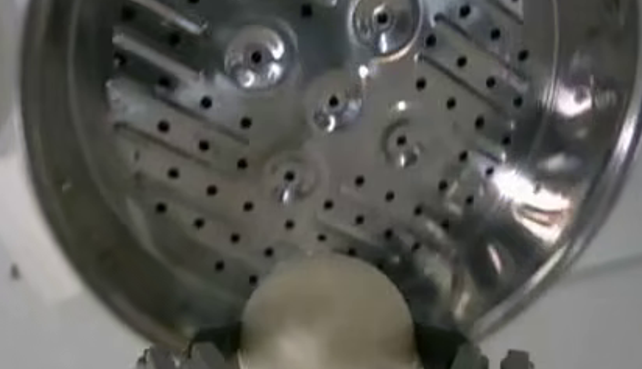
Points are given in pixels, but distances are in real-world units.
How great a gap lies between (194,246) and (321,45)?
0.466 ft

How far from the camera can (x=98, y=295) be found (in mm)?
235

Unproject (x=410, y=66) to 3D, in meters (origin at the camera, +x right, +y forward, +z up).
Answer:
(0.051, 0.302, 0.067)

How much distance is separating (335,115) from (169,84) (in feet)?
0.311

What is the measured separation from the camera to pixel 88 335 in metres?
0.487

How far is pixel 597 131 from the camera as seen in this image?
11.52 inches

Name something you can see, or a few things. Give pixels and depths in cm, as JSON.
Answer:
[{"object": "bare perforated tray", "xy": [331, 97], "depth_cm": 30.0}]

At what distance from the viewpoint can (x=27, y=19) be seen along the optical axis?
0.194 metres

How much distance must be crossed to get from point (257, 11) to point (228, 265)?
0.507 feet

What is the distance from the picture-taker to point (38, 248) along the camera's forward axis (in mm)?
246

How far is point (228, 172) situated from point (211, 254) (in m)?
0.057

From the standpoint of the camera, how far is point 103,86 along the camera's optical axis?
268 mm

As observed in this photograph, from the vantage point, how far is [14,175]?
230mm

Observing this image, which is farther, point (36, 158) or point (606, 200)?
point (606, 200)

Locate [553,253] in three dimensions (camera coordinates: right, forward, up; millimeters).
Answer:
(130, 290, -38)

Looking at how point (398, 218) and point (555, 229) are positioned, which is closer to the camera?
point (555, 229)

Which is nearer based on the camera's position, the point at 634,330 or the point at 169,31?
the point at 169,31

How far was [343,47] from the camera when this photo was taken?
0.290m
